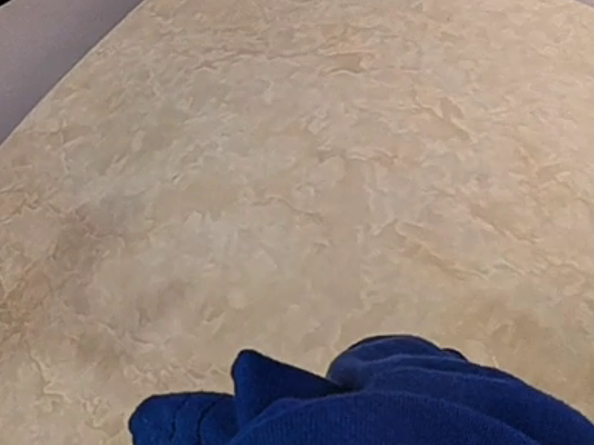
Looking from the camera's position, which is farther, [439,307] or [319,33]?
[319,33]

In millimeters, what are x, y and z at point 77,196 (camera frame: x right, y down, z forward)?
(-212, -27, 477)

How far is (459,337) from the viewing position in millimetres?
323

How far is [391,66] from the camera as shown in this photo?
0.46 m

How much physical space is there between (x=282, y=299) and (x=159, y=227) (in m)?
0.13

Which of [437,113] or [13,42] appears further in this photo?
[13,42]

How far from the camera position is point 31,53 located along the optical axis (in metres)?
0.59

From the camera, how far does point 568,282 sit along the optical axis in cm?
32.0

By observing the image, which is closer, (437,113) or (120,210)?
(437,113)

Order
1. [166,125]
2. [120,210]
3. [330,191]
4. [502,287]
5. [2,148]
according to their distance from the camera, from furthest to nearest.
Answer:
[2,148] > [166,125] > [120,210] > [330,191] > [502,287]

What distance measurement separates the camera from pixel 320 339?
1.136 feet

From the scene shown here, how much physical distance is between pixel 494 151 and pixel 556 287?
0.389 feet

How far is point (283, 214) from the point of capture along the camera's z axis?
40.4 cm

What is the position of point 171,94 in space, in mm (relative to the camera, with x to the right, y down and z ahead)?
(-127, -131, 514)

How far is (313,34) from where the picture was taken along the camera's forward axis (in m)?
0.51

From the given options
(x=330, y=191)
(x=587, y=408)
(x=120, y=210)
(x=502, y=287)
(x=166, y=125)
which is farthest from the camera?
(x=166, y=125)

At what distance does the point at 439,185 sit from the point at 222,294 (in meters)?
0.18

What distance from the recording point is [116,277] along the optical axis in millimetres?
415

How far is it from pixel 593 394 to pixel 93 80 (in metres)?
0.58

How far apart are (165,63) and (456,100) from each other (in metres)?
0.31

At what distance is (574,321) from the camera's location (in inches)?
12.07

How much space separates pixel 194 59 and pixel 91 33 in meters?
0.23

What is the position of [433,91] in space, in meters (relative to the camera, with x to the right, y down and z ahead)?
(0.117, -0.112, 0.431)
